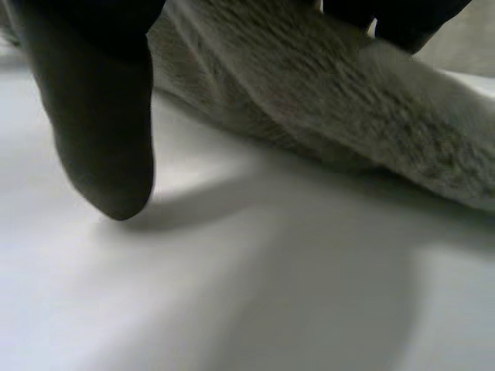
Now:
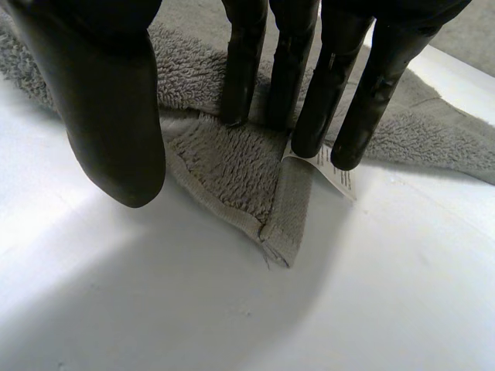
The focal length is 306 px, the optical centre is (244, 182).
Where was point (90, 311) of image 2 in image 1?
out of view
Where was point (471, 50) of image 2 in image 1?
out of view
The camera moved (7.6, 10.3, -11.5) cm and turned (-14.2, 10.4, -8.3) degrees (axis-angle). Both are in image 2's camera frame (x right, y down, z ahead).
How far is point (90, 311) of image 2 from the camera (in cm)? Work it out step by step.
Same point in image 1: out of view, so can't triangulate
Estimated depth ≈ 8.8 cm
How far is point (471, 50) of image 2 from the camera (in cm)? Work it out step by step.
Same point in image 1: out of view, so can't triangulate
Estimated depth ≈ 56.2 cm
